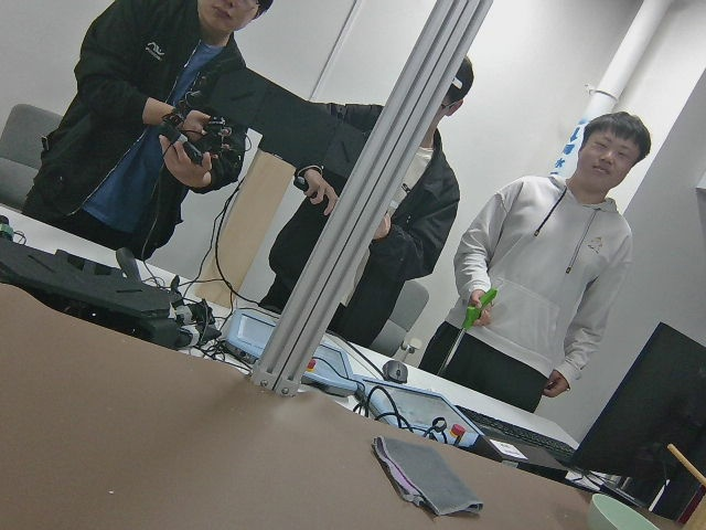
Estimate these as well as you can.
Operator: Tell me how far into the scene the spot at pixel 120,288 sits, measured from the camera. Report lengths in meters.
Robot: 0.77 meters
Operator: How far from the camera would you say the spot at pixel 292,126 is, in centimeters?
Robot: 123 centimeters
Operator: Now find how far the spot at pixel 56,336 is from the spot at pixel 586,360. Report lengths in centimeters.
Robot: 166 centimeters
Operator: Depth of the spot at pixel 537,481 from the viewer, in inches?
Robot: 35 inches
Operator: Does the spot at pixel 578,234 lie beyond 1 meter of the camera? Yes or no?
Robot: Yes
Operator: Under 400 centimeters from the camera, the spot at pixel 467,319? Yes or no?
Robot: Yes
